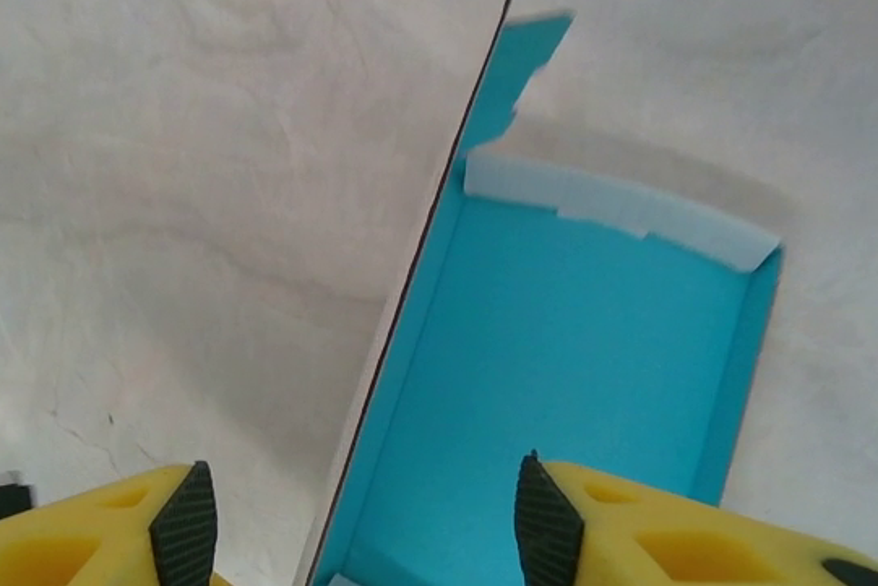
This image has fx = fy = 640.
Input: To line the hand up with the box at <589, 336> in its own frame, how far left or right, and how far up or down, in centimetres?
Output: 10.1 cm to the right, 8.2 cm down
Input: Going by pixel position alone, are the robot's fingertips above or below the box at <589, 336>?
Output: Below
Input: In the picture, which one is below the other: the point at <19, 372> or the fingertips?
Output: The fingertips
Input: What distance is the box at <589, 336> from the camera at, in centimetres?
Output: About 27.9 cm
